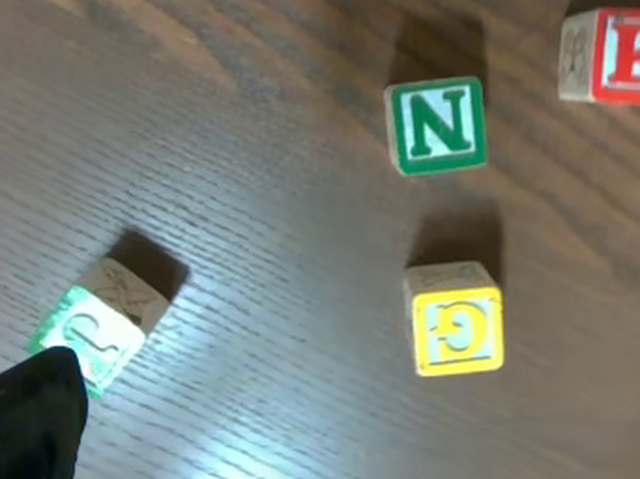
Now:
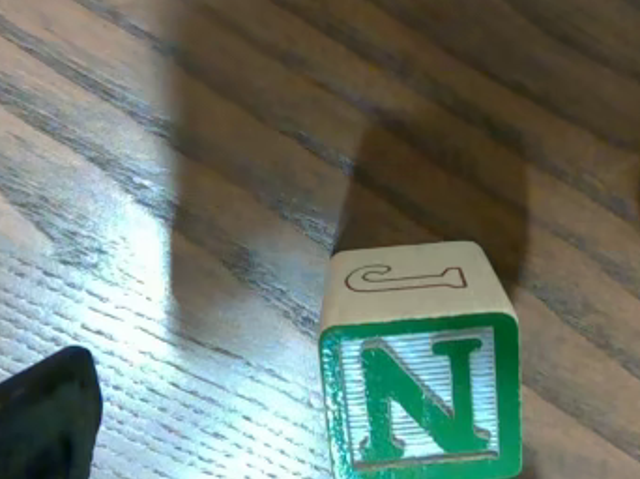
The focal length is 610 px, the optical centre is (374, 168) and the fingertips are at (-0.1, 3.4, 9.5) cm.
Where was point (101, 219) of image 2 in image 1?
[267, 73]
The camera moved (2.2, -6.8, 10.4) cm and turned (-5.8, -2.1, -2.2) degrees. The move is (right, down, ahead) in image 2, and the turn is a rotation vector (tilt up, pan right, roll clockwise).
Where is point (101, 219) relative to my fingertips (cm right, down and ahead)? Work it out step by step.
In image 1: (267, 73)
Lens distortion: small
Without the rotation = (267, 73) rotated by (5.8, 2.1, 2.2) degrees = (293, 6)
Shift in y = 6 − 219 = -213 px
Pixels from centre = 6 − 168 = -162 px
Depth = (focal length × move down − pixels from centre × move ahead) ÷ shift = (610 × (-6.8) − (-162) × 10.4) ÷ (-213) = (-4148 − (-1684.8)) ÷ (-213) = -2463.2 ÷ (-213) = 11.6 cm
Right of the camera = (x − centre x) × depth ÷ focal length = (101 − 374) × 11.6 ÷ 610 = -5.2 cm
Down from the camera = (y − centre y) × depth ÷ focal length = (219 − 168) × 11.6 ÷ 610 = 1.0 cm
From the fingertips = (right, down, depth) − fingertips = (-5.2, 1.0, 11.6) − (-0.1, 3.4, 9.5) = (-5.1, -2.4, 2.1) cm
Is that point where the fingertips would close? no
